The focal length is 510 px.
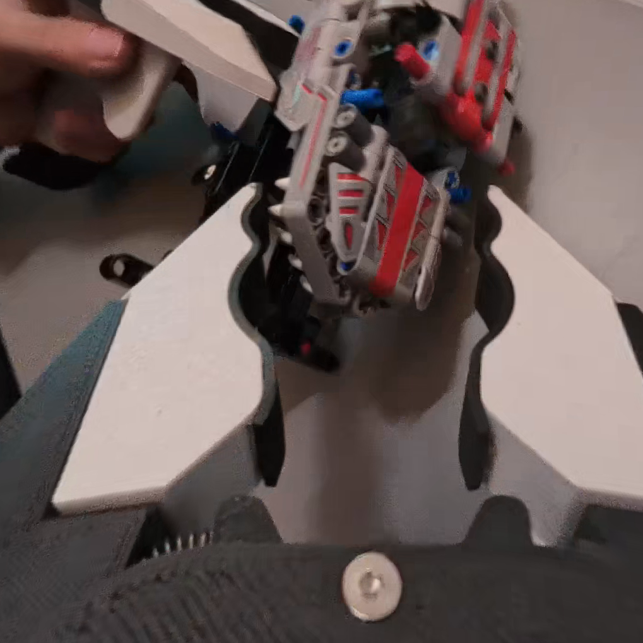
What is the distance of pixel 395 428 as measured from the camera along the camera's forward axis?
182 mm

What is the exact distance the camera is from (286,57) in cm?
19.8

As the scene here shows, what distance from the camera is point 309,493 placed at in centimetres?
19.1

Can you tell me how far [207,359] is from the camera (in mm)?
83

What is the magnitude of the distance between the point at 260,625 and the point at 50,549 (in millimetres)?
27

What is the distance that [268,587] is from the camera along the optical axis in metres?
0.056

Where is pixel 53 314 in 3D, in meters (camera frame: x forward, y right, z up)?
(0.271, -0.129, 0.008)

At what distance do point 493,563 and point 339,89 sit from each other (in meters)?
0.114

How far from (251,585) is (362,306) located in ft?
0.317

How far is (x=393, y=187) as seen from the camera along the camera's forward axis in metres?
0.131

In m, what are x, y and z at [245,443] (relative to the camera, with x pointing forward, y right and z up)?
(0.075, -0.009, -0.015)

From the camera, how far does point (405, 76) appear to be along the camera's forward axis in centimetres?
13.5

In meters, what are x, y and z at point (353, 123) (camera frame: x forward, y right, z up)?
(0.124, 0.009, 0.052)

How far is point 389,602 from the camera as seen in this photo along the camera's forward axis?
5.6 cm

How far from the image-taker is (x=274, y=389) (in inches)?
3.09
